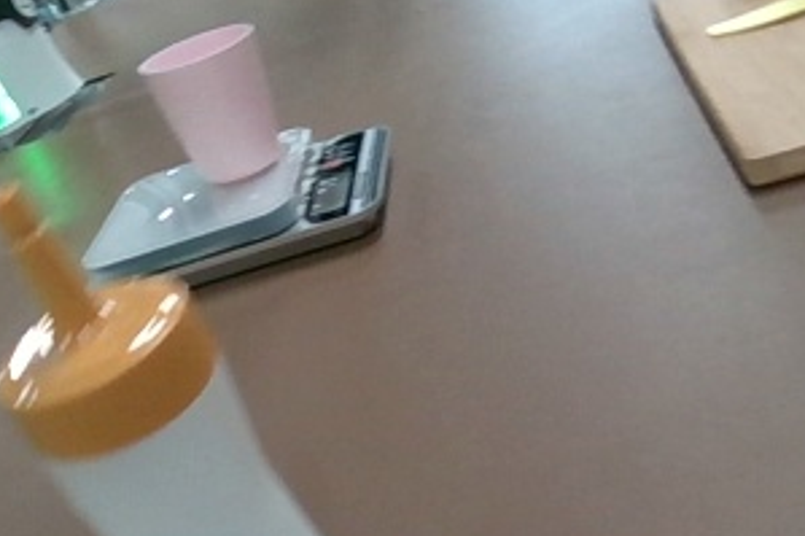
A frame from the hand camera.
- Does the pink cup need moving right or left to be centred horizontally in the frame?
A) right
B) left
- A
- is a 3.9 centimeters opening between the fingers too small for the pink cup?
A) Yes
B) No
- A
